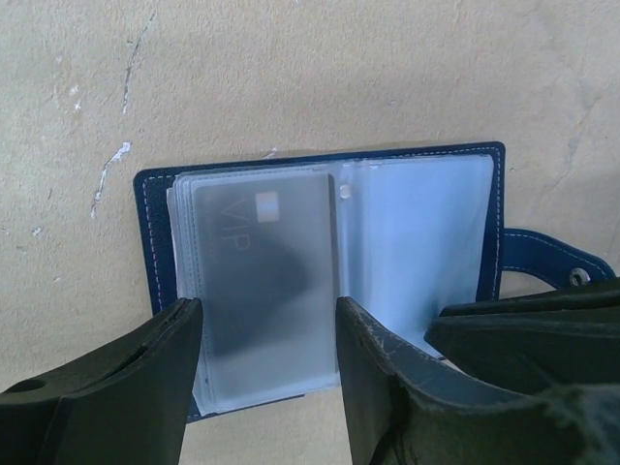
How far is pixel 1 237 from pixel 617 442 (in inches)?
6.70

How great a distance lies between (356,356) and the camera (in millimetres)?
105

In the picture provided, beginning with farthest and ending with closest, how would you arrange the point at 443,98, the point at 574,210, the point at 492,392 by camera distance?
the point at 574,210 → the point at 443,98 → the point at 492,392

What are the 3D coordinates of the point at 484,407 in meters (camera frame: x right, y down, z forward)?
(0.017, 0.017, 0.042)

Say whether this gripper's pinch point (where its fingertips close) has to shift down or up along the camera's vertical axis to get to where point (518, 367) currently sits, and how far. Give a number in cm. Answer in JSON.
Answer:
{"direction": "down", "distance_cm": 2.4}

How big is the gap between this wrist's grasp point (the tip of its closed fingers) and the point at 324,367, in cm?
4.9

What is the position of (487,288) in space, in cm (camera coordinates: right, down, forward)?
(8.6, 2.7, 20.5)

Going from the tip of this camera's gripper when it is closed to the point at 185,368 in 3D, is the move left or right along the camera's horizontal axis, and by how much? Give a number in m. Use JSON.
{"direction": "left", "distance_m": 0.021}

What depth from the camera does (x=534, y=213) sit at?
0.210m

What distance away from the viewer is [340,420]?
0.651ft

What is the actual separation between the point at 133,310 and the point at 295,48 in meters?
0.119

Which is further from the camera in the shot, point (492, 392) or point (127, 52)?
point (127, 52)

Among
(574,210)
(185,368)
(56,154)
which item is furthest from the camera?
(574,210)

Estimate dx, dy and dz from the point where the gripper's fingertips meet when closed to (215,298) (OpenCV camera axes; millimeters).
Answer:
(-21, -1, 10)

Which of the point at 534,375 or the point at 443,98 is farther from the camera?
the point at 443,98

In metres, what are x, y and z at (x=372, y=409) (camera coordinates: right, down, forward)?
(0.013, 0.037, 0.088)

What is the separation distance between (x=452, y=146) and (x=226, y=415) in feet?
0.507

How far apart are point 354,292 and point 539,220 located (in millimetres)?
107

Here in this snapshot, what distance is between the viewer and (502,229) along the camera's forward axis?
20.4 centimetres

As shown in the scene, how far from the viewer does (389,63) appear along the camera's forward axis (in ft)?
0.565

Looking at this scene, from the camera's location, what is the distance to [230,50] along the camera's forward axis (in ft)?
0.499

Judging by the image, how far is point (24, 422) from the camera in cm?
4.6

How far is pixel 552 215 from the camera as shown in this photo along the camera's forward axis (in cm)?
21.4

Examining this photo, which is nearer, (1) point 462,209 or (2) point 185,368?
(2) point 185,368

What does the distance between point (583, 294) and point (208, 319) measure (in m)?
0.140

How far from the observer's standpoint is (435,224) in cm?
18.3

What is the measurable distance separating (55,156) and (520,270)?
0.684ft
